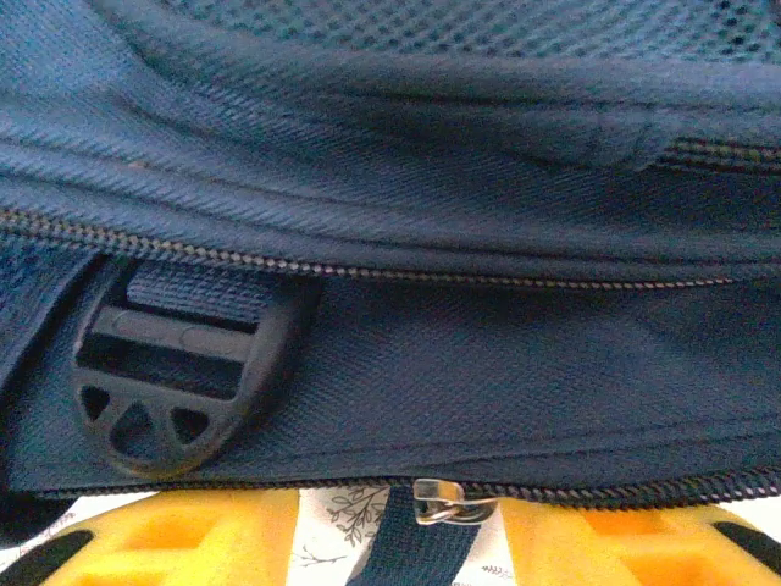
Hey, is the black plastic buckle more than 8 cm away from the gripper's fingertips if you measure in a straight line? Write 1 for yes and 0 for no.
0
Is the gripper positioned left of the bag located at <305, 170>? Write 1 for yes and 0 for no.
0
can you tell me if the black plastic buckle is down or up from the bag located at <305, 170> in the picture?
down
